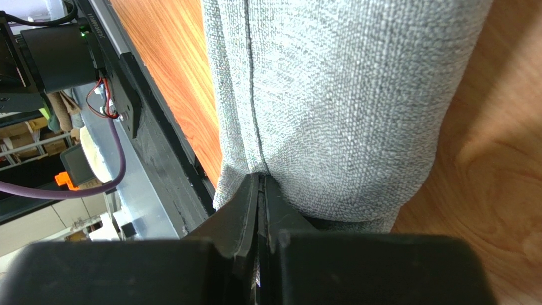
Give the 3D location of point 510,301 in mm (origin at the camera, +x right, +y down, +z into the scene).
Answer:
(62, 39, 85)

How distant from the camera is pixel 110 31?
29.9cm

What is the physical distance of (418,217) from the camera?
98mm

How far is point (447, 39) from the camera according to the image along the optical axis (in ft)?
0.22

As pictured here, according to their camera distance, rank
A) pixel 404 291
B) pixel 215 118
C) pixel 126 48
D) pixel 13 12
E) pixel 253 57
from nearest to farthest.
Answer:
pixel 404 291
pixel 253 57
pixel 215 118
pixel 126 48
pixel 13 12

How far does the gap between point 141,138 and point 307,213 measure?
10.30 inches

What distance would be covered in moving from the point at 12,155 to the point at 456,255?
5.12m

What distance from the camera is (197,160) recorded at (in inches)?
10.18

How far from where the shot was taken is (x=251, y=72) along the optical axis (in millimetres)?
117

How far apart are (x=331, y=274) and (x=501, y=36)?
63 mm

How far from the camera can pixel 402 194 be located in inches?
3.72

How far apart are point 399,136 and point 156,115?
239 mm

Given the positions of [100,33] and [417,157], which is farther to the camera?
[100,33]

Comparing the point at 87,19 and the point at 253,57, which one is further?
the point at 87,19

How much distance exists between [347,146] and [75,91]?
2.430 feet

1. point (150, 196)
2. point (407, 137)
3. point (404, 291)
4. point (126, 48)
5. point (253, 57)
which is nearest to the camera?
point (404, 291)

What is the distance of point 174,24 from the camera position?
183 mm

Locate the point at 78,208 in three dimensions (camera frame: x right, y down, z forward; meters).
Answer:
(-2.326, 0.670, 3.759)

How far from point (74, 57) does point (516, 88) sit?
348 mm

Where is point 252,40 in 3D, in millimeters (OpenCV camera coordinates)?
(-6, -39, 110)

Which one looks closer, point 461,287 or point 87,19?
point 461,287

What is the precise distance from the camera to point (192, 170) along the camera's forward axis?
0.887 feet

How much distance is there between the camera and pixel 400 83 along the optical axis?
7.6 cm
